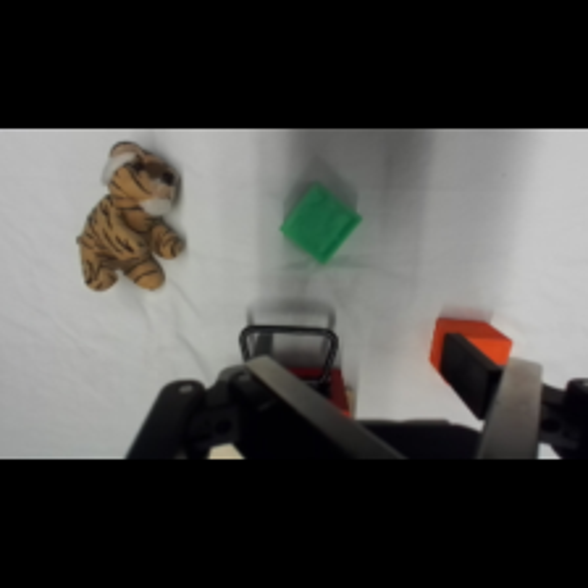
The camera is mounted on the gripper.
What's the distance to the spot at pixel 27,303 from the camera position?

Somewhere near 380 millimeters.

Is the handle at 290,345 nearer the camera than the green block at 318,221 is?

no

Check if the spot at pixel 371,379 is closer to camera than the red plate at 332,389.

no

